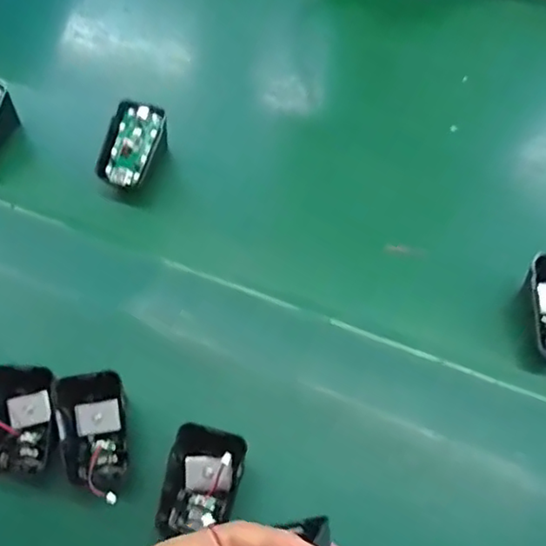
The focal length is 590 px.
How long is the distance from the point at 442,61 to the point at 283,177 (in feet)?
0.697

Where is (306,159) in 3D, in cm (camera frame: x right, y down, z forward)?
(3.8, -13.2, 73.3)

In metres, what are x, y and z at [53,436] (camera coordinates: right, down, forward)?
(-0.140, 0.105, 0.359)

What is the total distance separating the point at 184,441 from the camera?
35.1 centimetres

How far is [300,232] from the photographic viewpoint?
758 millimetres

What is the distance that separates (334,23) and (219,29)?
12.3 cm

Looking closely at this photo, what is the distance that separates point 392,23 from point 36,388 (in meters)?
0.531

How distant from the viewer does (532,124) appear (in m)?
0.702

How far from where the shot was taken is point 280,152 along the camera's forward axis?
719mm

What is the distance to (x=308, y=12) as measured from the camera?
0.666m

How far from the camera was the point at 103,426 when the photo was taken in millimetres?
369

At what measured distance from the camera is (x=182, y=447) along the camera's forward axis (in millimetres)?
350

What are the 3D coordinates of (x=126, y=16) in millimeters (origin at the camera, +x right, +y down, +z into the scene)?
(-150, -257, 625)

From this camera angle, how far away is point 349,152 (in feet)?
2.411

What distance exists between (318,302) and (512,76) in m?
0.335

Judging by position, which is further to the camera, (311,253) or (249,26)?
(311,253)

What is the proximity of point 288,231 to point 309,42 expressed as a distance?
0.701 ft

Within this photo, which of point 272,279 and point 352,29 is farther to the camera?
point 272,279

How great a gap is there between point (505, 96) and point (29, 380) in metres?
0.587

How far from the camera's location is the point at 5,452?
36.9 centimetres
